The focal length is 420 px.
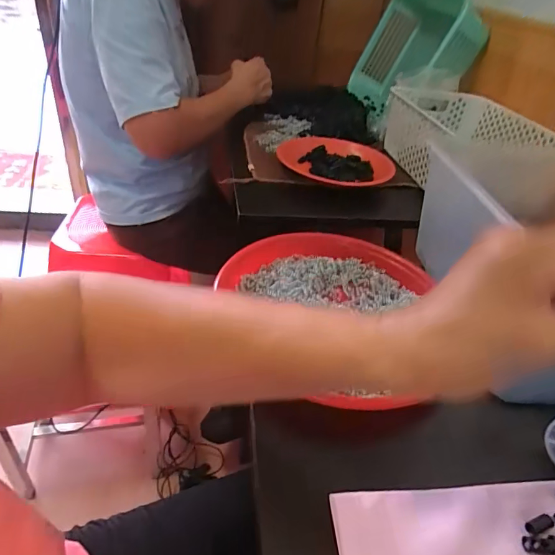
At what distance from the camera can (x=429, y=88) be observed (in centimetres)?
82.5

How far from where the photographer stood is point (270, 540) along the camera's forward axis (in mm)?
345

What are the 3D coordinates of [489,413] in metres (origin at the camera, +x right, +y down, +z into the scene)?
(0.184, 0.118, 0.363)

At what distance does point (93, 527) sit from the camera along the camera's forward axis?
43.1cm

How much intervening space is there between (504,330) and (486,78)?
0.856m

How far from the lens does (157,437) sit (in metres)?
1.065

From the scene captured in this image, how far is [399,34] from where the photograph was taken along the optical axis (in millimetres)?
1156

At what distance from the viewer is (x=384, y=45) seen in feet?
3.824

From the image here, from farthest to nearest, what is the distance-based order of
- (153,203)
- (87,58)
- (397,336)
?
1. (153,203)
2. (87,58)
3. (397,336)

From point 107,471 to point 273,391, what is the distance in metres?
0.994

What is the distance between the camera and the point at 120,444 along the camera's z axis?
106.9cm

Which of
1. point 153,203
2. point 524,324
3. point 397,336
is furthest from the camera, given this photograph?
point 153,203

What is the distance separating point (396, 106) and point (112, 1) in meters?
0.523

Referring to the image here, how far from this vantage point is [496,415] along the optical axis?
1.190 feet

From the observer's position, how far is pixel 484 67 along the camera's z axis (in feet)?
2.746

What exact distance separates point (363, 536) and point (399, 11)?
122.4 centimetres

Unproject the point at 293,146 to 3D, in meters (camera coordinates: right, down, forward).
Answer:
(0.030, -0.237, 0.760)

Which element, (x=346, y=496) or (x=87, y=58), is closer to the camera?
(x=346, y=496)

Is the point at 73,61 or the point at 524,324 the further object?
the point at 73,61

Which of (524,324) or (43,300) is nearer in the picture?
(524,324)

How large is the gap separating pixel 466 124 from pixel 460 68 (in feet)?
0.463

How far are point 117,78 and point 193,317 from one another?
54.6 centimetres

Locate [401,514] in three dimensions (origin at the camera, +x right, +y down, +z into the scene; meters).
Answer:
(0.082, 0.157, 0.278)
